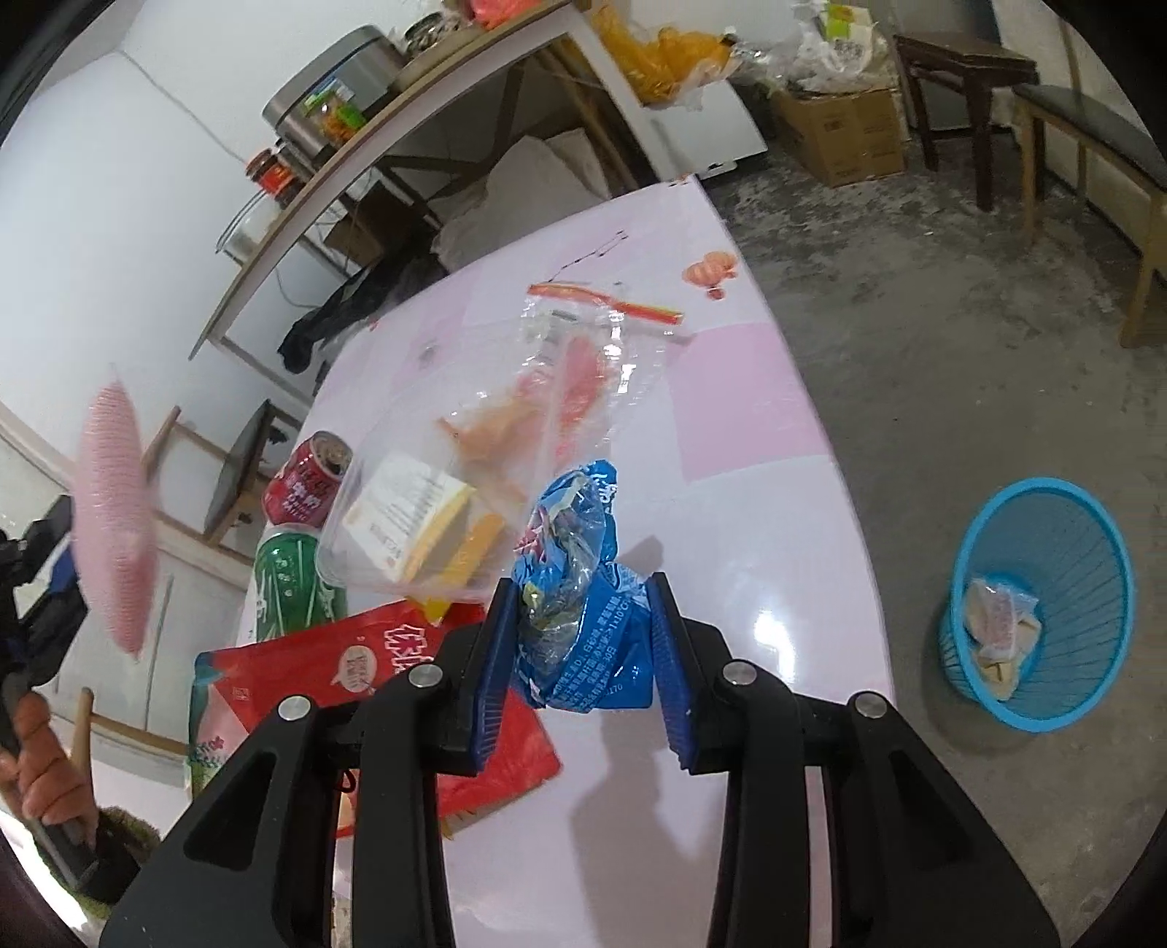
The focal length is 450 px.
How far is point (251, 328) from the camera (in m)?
1.142
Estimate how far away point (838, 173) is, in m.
0.879
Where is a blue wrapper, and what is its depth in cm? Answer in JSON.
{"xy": [585, 653], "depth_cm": 11.3}
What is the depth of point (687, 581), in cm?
18.3
